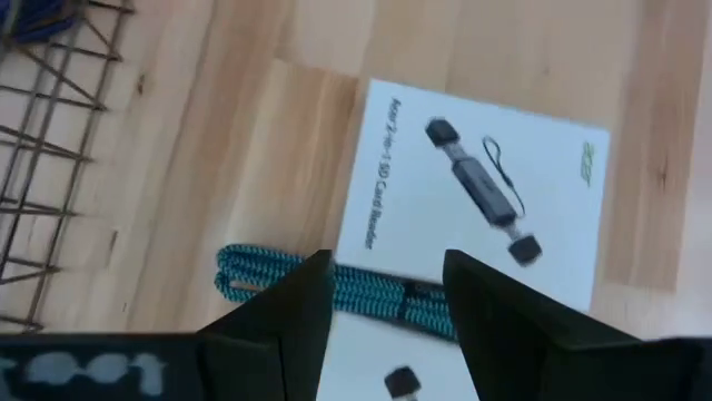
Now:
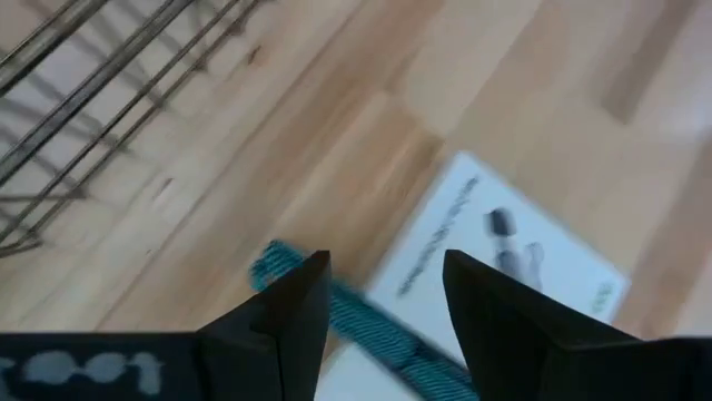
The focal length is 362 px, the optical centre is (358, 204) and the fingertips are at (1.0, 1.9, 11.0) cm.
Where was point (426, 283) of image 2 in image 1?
[389, 223]
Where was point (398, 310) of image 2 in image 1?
[374, 261]
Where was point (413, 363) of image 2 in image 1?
[409, 307]
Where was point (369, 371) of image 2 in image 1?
[366, 331]
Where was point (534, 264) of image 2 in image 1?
[493, 160]
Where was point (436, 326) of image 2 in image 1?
[418, 262]
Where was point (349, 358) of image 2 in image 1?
[342, 325]
